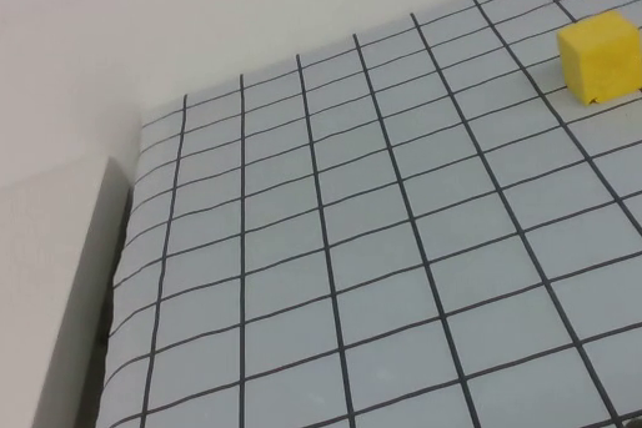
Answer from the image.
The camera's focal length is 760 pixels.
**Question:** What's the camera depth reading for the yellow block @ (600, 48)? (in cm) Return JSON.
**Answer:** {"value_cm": 40.9}

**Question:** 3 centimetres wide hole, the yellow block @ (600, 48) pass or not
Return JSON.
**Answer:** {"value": false}

